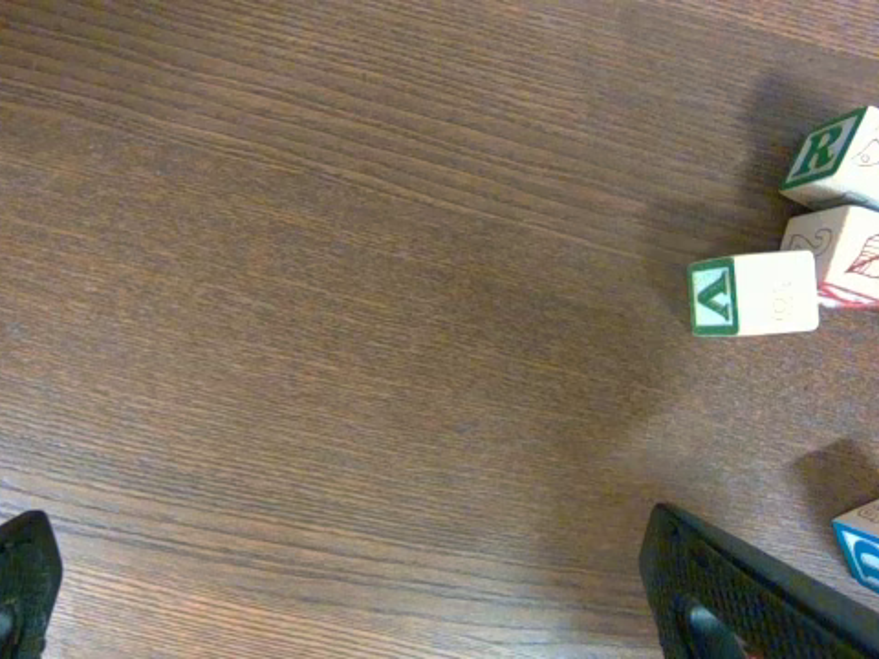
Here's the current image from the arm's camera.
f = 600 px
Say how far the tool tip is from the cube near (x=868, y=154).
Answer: about 25.0 centimetres
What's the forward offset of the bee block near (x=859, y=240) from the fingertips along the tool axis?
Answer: about 14.1 centimetres
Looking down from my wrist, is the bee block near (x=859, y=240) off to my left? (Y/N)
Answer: N
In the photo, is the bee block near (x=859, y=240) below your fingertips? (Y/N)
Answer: N
